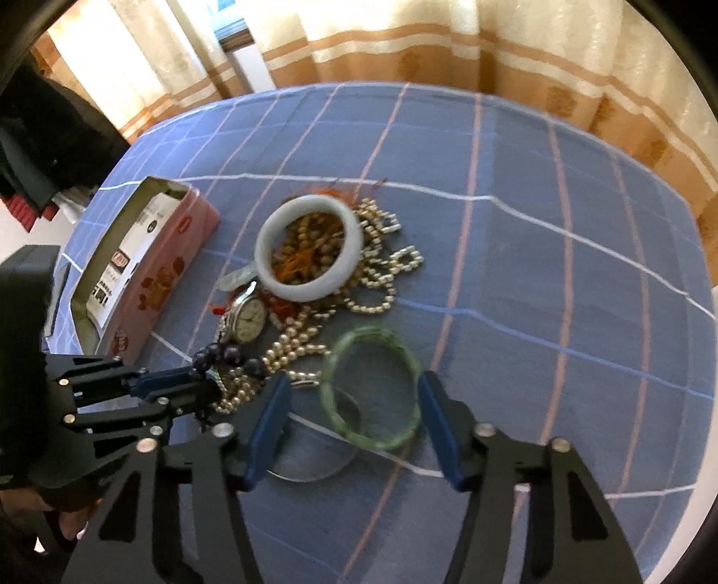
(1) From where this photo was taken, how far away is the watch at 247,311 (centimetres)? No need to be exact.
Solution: 18 centimetres
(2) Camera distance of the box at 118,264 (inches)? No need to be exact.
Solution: 10 inches
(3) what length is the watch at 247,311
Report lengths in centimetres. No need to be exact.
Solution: 4 centimetres
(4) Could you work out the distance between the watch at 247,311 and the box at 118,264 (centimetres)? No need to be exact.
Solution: 26 centimetres
